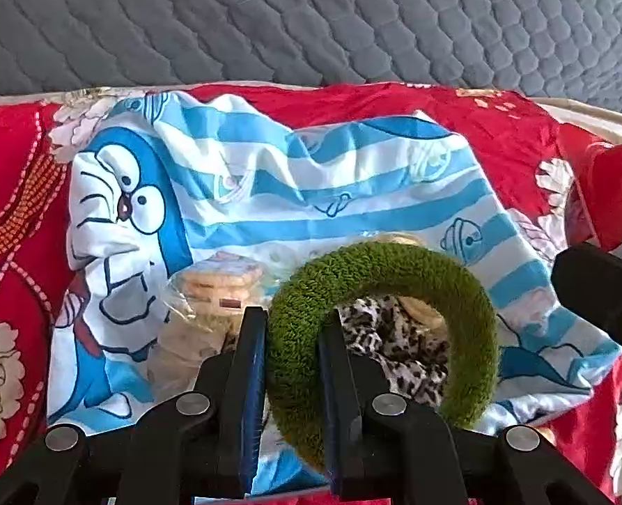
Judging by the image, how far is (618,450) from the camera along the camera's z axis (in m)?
0.216

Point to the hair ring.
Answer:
(383,345)

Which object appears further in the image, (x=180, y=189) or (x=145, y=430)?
(x=180, y=189)

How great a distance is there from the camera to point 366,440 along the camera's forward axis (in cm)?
7.6

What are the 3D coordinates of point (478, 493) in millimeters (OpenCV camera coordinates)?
(31, 46, 66)

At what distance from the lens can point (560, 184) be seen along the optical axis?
1.250 feet

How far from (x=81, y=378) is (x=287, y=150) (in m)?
0.202

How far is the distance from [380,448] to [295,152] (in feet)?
0.816

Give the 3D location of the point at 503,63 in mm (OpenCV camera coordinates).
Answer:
(296, -277, 550)

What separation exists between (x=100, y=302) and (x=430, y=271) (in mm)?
169

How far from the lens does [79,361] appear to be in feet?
0.621

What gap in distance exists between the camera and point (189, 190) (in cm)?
26.4

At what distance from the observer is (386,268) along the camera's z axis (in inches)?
4.73

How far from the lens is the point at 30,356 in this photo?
0.210 meters

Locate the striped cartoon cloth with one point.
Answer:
(303,206)

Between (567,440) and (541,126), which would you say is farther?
(541,126)

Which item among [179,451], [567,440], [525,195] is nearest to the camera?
[179,451]

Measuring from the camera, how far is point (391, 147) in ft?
0.985

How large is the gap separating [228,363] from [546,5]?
637 mm
